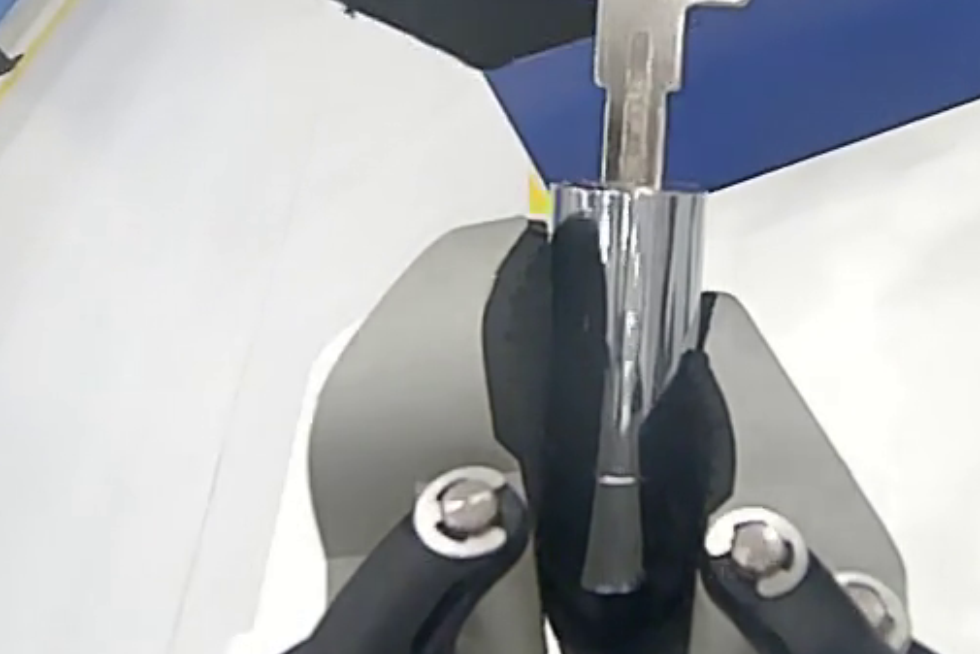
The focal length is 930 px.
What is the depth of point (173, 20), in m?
3.445
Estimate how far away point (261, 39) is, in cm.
296.5
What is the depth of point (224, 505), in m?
1.554
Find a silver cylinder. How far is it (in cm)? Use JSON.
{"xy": [647, 231], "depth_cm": 10.4}
